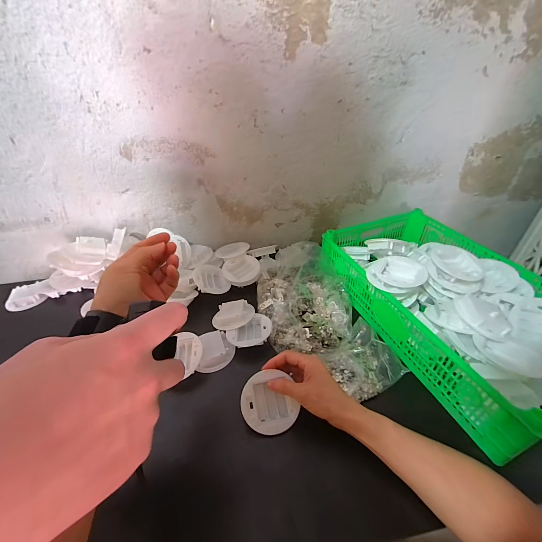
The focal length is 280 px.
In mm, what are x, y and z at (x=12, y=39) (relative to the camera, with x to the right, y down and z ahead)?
(-413, -370, 443)

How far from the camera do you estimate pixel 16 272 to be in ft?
2.27

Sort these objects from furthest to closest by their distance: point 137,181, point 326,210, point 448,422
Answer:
point 326,210 > point 137,181 > point 448,422

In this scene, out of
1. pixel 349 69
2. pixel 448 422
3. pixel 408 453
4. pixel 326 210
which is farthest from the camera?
pixel 326 210

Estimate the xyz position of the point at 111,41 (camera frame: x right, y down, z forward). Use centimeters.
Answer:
(-26.6, -38.2, 46.3)

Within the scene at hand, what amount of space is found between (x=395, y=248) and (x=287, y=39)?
0.44 metres

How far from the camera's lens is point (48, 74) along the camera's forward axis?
1.559 ft

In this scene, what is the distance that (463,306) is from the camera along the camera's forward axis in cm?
43.1

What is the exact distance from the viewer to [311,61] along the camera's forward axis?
52.1 centimetres

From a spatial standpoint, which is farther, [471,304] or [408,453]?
[471,304]

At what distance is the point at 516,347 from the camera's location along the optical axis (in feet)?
1.34

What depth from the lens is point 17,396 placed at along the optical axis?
13.6 cm

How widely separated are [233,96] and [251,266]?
35.0cm

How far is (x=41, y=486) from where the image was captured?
12.5 cm

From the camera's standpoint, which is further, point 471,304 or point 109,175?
point 109,175

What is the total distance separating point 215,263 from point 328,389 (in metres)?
0.40

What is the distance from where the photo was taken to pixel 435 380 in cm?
44.6

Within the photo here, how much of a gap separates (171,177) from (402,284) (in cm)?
51.8

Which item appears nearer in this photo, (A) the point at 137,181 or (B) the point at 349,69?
(B) the point at 349,69

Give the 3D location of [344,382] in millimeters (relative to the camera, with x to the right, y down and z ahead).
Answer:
(121, 184, 458)

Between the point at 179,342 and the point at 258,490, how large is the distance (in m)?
0.26

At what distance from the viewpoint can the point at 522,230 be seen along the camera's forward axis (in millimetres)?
796

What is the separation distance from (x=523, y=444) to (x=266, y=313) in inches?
16.11
